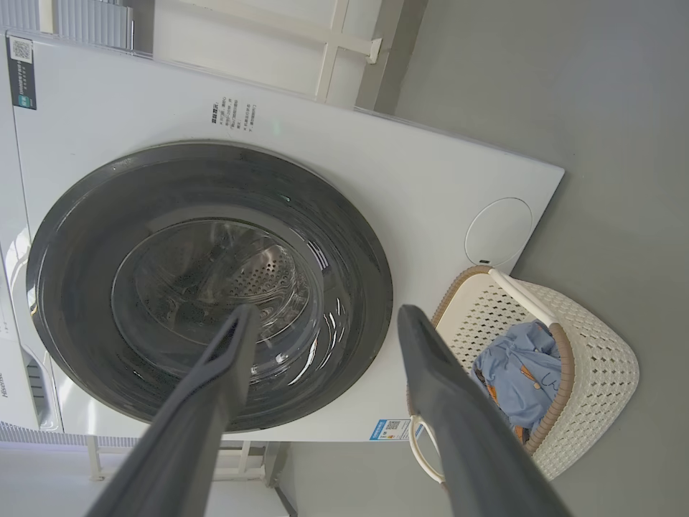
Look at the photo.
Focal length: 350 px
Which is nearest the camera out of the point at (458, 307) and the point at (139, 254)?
point at (139, 254)
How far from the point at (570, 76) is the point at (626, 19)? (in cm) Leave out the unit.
9.1
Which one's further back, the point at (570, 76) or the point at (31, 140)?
point at (570, 76)
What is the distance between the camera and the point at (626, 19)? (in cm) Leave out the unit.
46.0
